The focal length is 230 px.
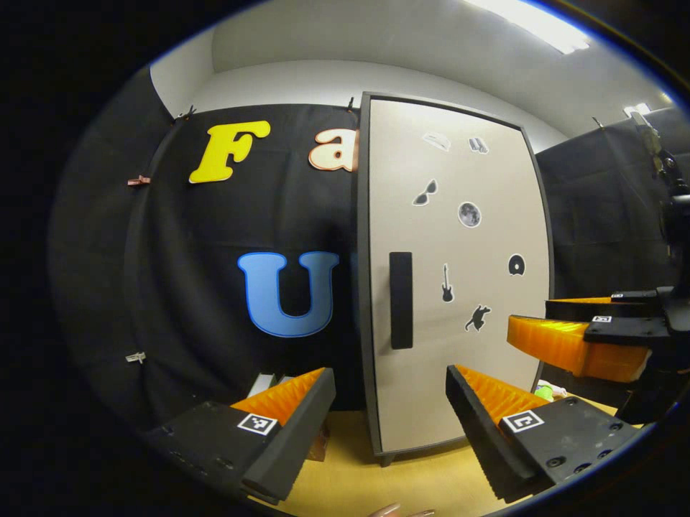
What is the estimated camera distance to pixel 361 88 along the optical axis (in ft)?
2.844

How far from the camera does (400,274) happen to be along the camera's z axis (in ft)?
0.982

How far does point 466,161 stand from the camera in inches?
13.59

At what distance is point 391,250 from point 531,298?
29.9cm

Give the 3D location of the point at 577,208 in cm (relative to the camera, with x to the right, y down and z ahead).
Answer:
(108.7, -29.1, 64.7)

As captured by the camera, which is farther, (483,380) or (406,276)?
(406,276)

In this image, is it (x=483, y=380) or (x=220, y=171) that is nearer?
(x=483, y=380)

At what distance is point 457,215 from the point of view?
0.338 m

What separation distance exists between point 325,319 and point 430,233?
52.9cm

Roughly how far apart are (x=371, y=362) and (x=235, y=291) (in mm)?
576

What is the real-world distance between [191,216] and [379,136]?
2.444 feet

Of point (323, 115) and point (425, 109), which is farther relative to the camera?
point (323, 115)

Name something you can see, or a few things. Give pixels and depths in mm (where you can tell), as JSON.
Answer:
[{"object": "wooden table", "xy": [389, 482]}, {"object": "tall beige cabinet door", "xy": [457, 287], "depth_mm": 330}]

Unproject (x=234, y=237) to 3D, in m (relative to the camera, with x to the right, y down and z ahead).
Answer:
(-0.386, -0.083, 0.732)

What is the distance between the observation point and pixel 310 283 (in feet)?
2.449

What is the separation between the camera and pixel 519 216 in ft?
1.106

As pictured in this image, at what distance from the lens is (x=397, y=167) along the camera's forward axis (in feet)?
1.124

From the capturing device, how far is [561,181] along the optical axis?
2.386 feet
